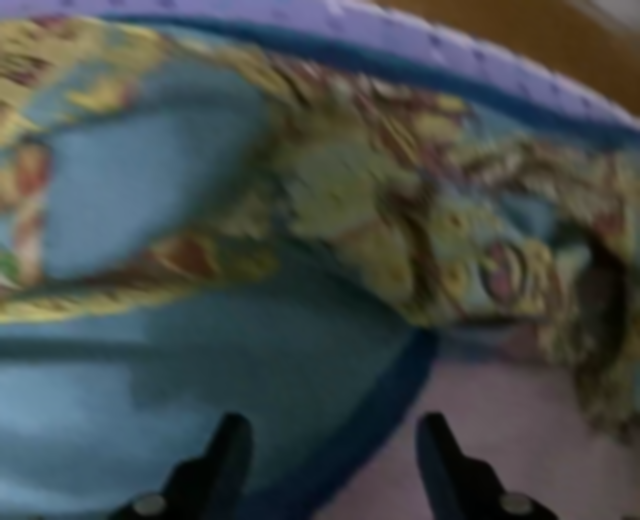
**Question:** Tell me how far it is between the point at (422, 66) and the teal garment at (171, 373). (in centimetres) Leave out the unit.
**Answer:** 22.6

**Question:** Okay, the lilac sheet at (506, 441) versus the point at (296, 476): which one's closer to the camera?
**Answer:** point at (296, 476)

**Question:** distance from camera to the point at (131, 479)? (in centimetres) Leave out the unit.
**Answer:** 11.0

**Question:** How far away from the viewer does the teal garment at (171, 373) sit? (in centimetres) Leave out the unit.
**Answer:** 12.8

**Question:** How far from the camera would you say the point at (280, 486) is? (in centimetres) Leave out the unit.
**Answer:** 12.4

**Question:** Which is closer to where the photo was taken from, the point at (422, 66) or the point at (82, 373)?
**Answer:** point at (82, 373)

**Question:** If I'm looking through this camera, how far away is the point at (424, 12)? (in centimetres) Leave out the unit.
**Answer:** 28.7

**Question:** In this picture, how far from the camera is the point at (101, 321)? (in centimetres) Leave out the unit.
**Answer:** 12.7

